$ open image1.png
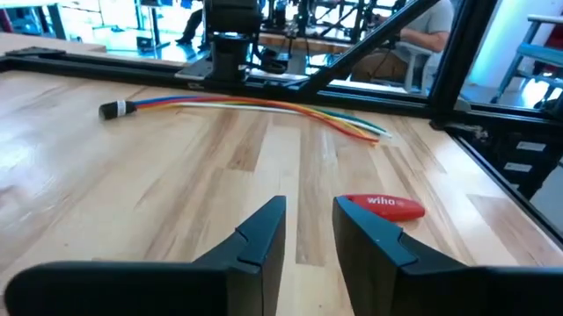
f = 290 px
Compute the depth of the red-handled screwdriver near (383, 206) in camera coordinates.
244 millimetres
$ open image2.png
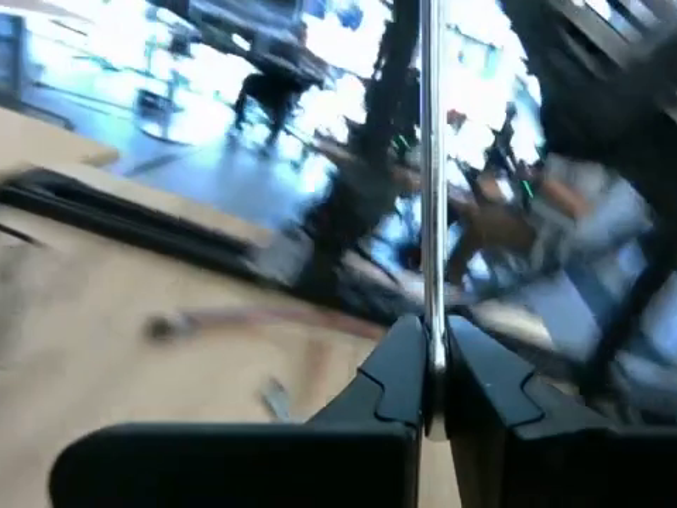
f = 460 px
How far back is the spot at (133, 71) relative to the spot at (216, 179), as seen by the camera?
828 millimetres
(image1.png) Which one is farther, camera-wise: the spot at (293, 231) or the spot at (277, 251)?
the spot at (293, 231)
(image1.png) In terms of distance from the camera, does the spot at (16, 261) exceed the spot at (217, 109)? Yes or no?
no
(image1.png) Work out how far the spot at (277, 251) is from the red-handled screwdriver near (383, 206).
189 millimetres
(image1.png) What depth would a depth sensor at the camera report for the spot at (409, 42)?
2071 millimetres
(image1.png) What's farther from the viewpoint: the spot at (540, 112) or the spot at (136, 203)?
the spot at (540, 112)
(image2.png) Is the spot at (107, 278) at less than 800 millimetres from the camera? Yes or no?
yes
